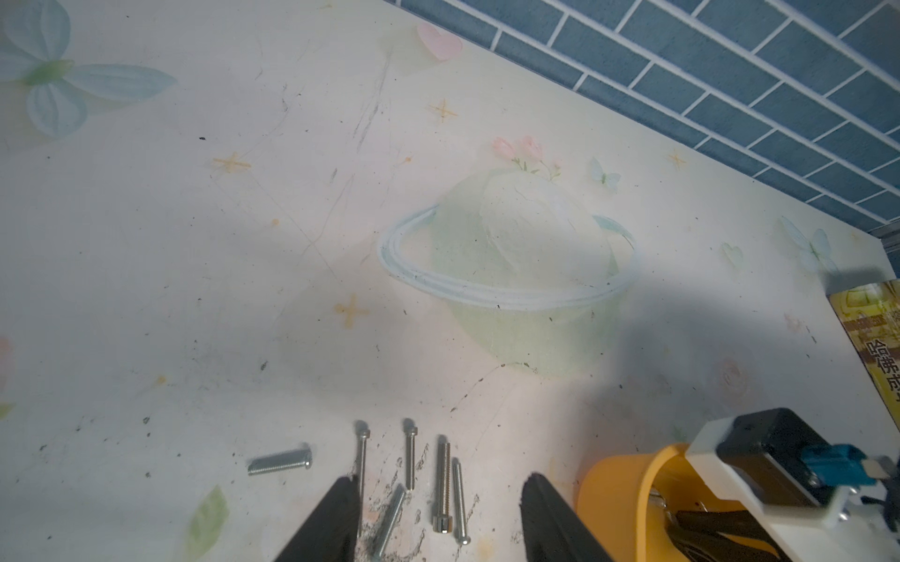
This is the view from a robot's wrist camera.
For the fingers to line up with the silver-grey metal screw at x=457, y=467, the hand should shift 12 millimetres right.
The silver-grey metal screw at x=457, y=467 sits 210 millimetres from the camera.
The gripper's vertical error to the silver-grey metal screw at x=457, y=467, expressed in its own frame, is 99 millimetres down.
